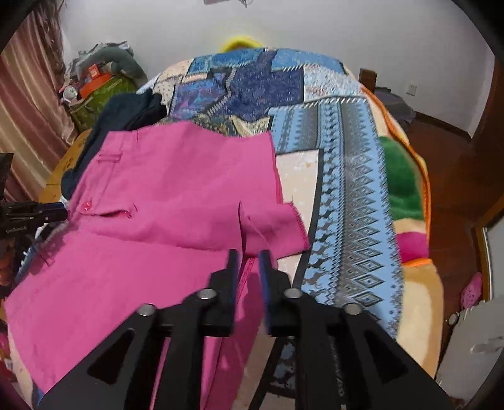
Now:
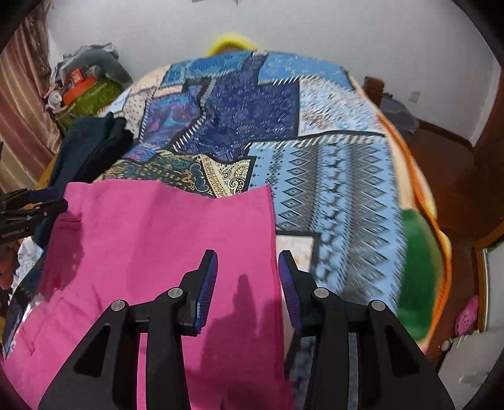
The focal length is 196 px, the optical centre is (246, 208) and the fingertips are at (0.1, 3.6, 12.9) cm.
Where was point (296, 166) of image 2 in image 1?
[303, 117]
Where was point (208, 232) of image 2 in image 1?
[236, 160]
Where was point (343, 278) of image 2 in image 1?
[343, 170]
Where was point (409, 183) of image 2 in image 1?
[384, 122]
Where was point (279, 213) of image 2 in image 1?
[293, 143]
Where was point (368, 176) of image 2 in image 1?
[354, 119]
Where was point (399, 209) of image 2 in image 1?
[377, 135]
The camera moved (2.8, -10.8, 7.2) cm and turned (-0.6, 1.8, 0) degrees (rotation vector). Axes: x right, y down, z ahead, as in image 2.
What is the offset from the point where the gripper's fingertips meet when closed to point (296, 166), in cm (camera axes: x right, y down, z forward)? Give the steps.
Match in image 1: (303, 117)
Lens distortion: too large to triangulate
Depth by eye: about 23.1 cm
Right of the camera: about 6.2 cm
Down from the camera: about -5.3 cm
Offset = (right, down, depth) - fingertips = (6.2, -5.3, 23.1) - (0.1, 3.6, 12.9) = (6.1, -8.9, 10.2) cm
Would the fingertips close on that exact spot? no
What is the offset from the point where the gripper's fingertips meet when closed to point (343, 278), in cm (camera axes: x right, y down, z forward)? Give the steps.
Match in image 1: (343, 170)
Lens distortion: too large to triangulate
Depth by eye: about 14.6 cm
Right of the camera: about 8.5 cm
Down from the camera: about 6.0 cm
Offset = (right, down, depth) - fingertips = (8.5, 6.0, 14.6) - (0.1, 3.6, 12.9) = (8.4, 2.4, 1.7) cm
Would the fingertips close on that exact spot? no
